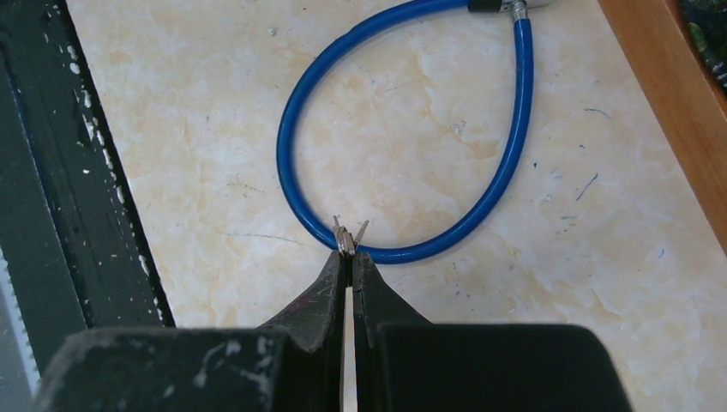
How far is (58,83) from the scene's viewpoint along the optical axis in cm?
32.7

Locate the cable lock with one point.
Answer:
(428,250)

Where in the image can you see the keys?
(348, 236)

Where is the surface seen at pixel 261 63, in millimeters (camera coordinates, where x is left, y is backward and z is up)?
(85, -305, 120)

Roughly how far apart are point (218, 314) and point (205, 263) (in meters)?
0.04

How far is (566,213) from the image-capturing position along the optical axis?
26.5cm

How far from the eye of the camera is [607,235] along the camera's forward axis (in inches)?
10.23

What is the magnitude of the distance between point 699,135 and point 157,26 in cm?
41.9

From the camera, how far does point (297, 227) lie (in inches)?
11.40

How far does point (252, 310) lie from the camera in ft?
0.95

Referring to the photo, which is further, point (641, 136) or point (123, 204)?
point (123, 204)

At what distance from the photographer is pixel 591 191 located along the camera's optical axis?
0.865 ft

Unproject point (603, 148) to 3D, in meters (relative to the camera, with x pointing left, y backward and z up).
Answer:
(-0.173, -0.265, 0.044)

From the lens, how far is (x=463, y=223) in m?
0.27

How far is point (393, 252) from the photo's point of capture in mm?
272

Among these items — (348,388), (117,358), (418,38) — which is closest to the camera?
(117,358)

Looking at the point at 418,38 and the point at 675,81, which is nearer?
the point at 675,81

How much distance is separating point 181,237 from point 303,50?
0.18 m
